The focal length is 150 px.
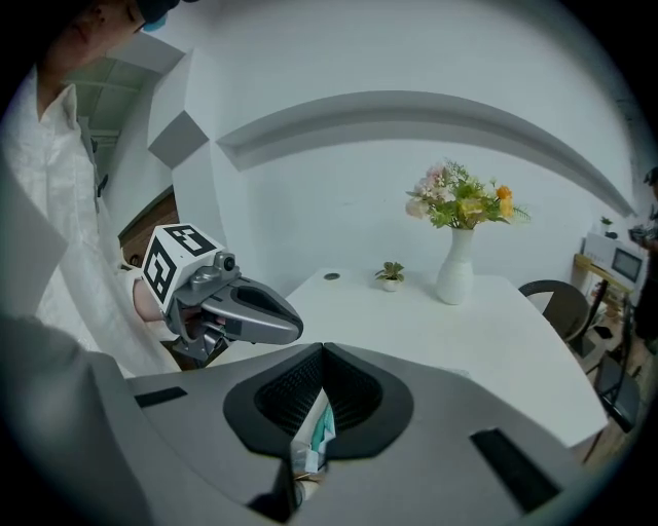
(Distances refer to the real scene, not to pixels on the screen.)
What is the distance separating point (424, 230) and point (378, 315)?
20.74 inches

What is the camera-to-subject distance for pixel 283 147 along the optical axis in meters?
0.65

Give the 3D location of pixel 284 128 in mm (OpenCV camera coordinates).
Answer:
(-206, -679, 608)

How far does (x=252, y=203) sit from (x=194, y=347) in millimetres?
824

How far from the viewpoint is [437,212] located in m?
0.27

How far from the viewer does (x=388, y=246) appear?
714mm

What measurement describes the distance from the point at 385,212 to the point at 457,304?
1.600 feet

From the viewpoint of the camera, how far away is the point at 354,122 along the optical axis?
0.55m

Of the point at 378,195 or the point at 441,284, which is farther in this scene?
the point at 378,195

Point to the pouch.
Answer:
[314,437]

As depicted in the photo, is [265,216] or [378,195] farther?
[265,216]

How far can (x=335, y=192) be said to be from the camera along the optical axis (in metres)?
0.69

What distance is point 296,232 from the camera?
791 mm

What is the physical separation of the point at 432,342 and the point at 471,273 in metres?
0.21

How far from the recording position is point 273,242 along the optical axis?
84.0cm

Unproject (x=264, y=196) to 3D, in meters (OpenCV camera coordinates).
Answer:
(-0.328, -0.371, 0.760)

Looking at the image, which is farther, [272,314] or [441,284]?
[441,284]

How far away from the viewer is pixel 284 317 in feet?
0.53
